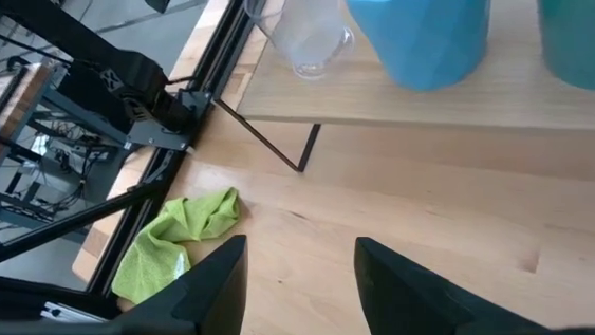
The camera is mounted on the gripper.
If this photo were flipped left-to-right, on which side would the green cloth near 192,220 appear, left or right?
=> right
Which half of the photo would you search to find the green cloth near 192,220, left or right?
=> left
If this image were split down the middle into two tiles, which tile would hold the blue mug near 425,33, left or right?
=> right
